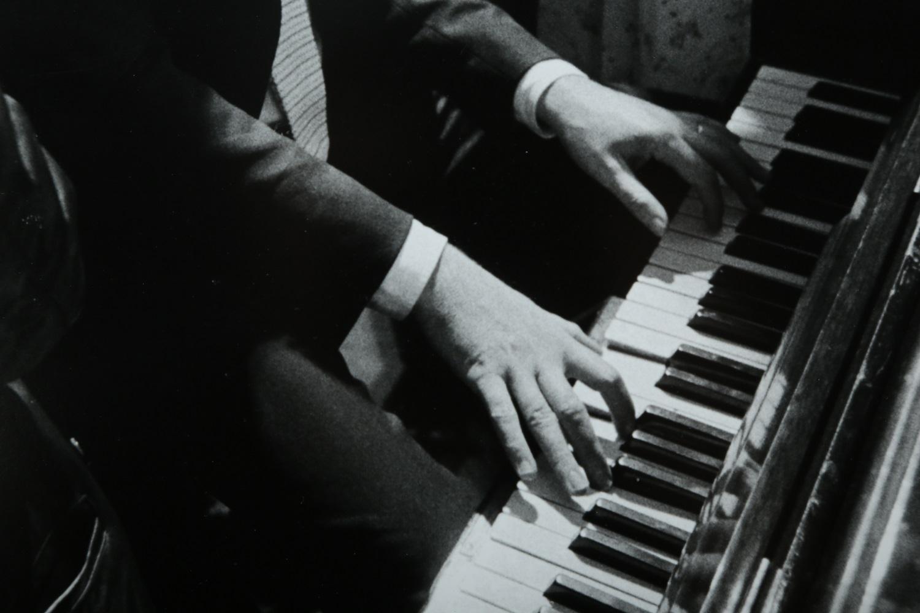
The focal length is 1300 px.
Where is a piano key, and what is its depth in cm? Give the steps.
Pixel: (562, 561)
Edges: (490, 533), (660, 597)
Span in the image = √((660 − 490)² + (597 − 533)²) = 182 px
Real span ≈ 13.5 cm
Depth = focal length × real span ÷ span in the image = 1300 × 13.5 ÷ 182 = 96.4 cm
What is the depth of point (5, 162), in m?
0.894
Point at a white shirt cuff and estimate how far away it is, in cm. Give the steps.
Pixel: (410, 271)
Edges: (386, 314), (432, 230)
Span in the image = √((432 − 386)² + (314 − 230)²) = 96 px
Real span ≈ 8.2 cm
Depth = focal length × real span ÷ span in the image = 1300 × 8.2 ÷ 96 = 111.0 cm
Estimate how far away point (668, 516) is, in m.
0.984
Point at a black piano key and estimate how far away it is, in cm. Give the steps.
Pixel: (638, 526)
Edges: (590, 508), (682, 543)
Span in the image = √((682 − 590)² + (543 − 508)²) = 98 px
Real span ≈ 7.5 cm
Depth = focal length × real span ÷ span in the image = 1300 × 7.5 ÷ 98 = 99.5 cm
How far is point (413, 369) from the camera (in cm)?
122.2
